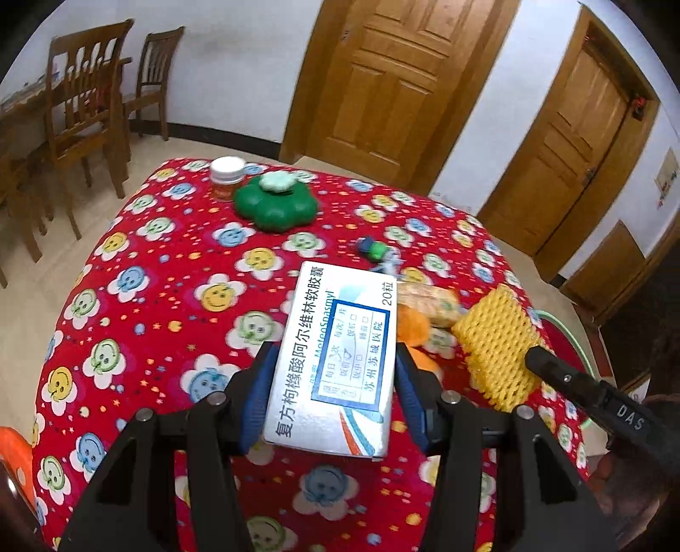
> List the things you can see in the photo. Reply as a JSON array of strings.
["white medicine box", "black gripper", "red flowered tablecloth", "jar with a white lid", "green flower-shaped container", "yellow foam netting", "wooden chairs", "wooden doors"]
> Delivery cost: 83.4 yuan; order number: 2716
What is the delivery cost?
The delivery cost is 83.4 yuan.
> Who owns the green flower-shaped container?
I can't tell from the photo who owns it.
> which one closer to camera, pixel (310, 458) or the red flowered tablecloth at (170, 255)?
Pixel (310, 458)
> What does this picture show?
A black gripper holds a white medicine box above a table with a red smiley-flower cloth, in a room with wooden doors and chairs.
